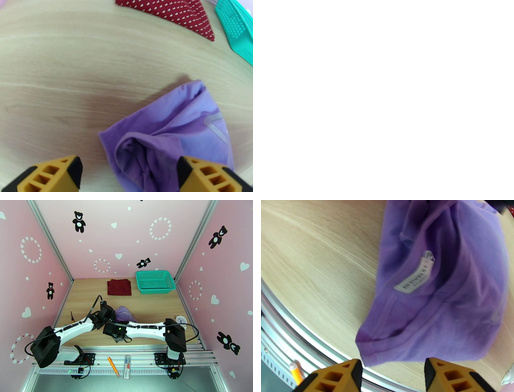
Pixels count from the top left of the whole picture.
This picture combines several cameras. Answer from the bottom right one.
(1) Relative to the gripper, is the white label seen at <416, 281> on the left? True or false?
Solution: False.
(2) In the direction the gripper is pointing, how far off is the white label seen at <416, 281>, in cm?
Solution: The white label seen at <416, 281> is 3.8 cm ahead.
